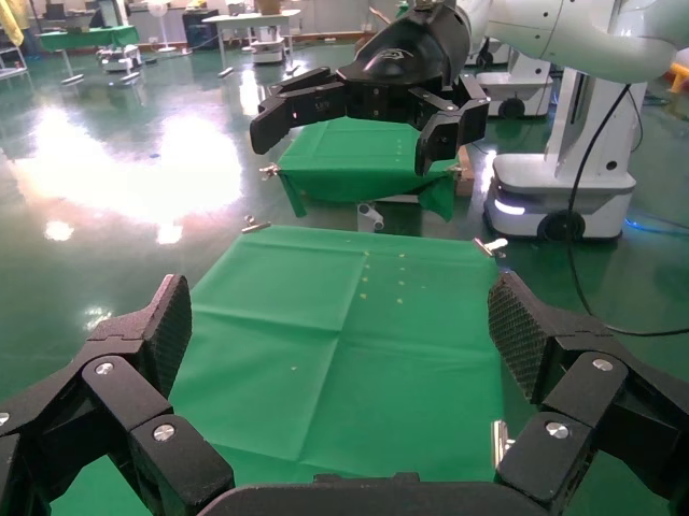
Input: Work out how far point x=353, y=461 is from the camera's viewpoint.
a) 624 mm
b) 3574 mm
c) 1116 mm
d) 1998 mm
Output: a) 624 mm
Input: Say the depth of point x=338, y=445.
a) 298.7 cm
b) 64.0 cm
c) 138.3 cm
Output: b) 64.0 cm
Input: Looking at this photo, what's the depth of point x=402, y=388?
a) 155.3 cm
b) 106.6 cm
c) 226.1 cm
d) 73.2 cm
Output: d) 73.2 cm
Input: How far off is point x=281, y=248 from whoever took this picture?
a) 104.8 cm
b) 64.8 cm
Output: a) 104.8 cm
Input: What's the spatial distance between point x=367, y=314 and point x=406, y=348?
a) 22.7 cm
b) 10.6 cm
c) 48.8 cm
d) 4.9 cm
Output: b) 10.6 cm
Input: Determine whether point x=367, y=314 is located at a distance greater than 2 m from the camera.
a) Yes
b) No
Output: b) No
